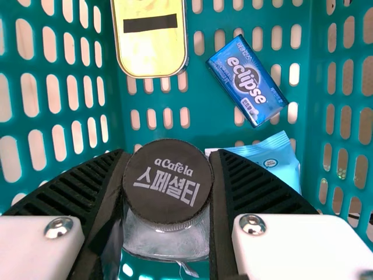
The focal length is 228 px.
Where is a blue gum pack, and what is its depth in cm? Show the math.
Location: (248, 80)
Opposite edges: (222, 47), (272, 117)
Span in pixels = √((272 − 222)² + (117 − 47)²) = 86 px
Actual span ≈ 7.6 cm
Distance = focal length × actual span ÷ span in pixels = 228 × 7.6 ÷ 86 = 20.1 cm
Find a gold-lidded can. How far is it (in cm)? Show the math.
Location: (150, 38)
Opposite edges: (115, 40), (187, 36)
Span in pixels = √((187 − 115)² + (40 − 36)²) = 72 px
Actual span ≈ 5.6 cm
Distance = focal length × actual span ÷ span in pixels = 228 × 5.6 ÷ 72 = 17.7 cm
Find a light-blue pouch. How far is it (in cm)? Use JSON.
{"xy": [269, 156], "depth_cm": 21.2}
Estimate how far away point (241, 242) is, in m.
0.061
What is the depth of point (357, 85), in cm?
16.2
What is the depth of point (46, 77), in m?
0.145
